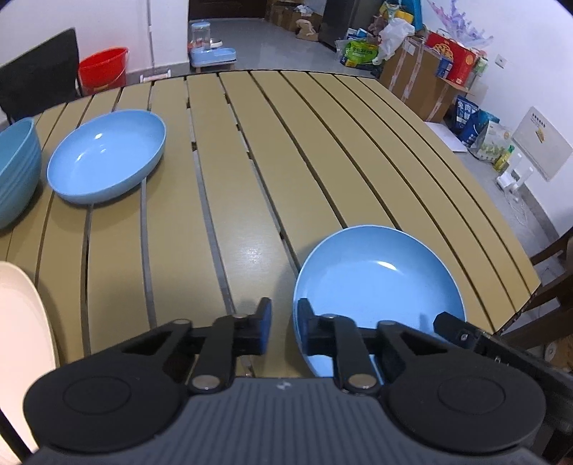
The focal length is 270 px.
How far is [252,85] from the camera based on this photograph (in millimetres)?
383

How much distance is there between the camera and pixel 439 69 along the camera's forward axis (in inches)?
47.02

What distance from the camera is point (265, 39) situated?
2111 mm

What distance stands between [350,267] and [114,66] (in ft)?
5.02

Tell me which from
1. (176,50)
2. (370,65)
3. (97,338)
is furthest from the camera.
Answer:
(370,65)

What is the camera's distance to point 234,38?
6.571 feet

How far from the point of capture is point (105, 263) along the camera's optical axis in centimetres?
18.4

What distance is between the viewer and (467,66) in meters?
1.14

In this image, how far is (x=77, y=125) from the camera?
0.923 feet

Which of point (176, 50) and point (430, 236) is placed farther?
point (176, 50)

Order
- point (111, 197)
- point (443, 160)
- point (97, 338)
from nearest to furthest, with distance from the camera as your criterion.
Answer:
1. point (97, 338)
2. point (111, 197)
3. point (443, 160)

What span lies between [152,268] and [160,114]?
235 millimetres

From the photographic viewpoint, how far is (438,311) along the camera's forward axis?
19.1cm

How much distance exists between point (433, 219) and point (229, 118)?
0.918ft

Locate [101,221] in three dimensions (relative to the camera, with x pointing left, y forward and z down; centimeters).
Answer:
(17.0, 20.5, -1.7)

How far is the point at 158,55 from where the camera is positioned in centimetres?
120.4

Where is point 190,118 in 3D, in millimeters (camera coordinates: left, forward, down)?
(126, 310, -159)

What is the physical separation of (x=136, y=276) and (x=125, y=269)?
0.01m

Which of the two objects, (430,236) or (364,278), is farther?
(430,236)

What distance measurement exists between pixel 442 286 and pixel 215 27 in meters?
3.36

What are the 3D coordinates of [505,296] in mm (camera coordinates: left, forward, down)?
(-255, 230, 67)

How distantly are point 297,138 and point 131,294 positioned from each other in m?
0.25

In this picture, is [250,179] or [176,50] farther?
[176,50]
